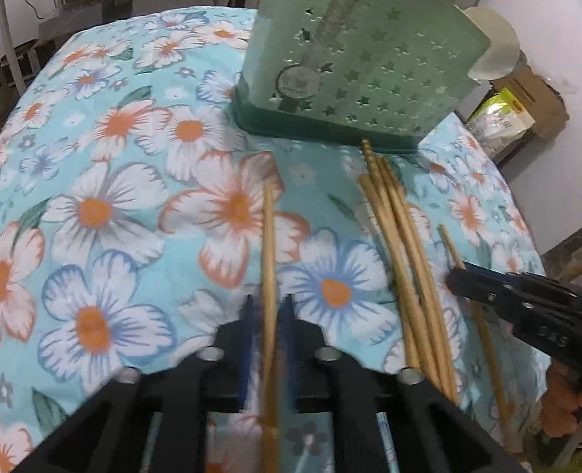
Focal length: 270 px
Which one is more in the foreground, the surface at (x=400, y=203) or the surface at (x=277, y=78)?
the surface at (x=277, y=78)
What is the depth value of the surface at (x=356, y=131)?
18.7 cm
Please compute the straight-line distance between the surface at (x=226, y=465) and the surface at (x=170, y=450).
6.6 cm
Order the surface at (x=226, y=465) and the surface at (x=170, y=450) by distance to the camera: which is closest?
the surface at (x=170, y=450)
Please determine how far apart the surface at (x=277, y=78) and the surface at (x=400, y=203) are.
11.6 cm
